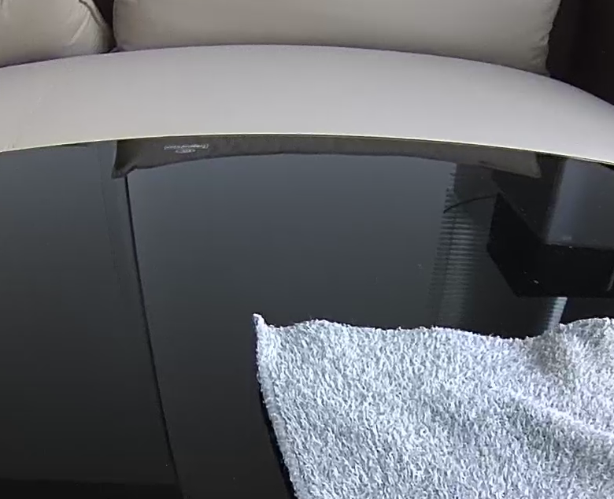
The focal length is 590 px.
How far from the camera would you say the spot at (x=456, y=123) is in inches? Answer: I'd say 26.9 inches.
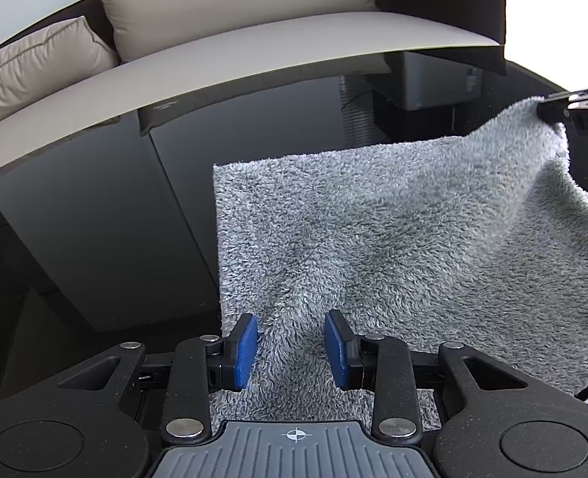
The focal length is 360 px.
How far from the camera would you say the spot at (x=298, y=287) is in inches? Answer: I'd say 6.8 inches.
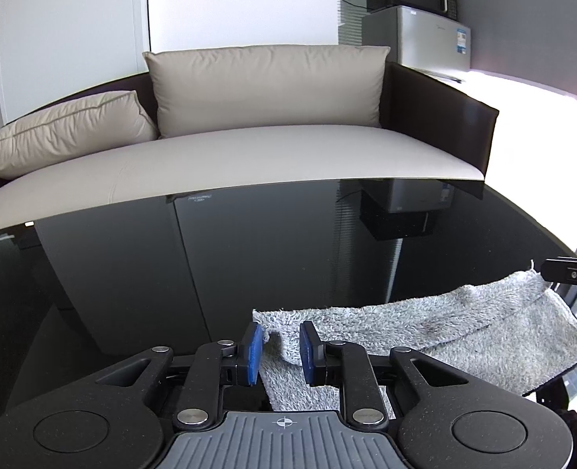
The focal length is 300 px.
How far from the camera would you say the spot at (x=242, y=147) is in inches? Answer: I'd say 31.1 inches.
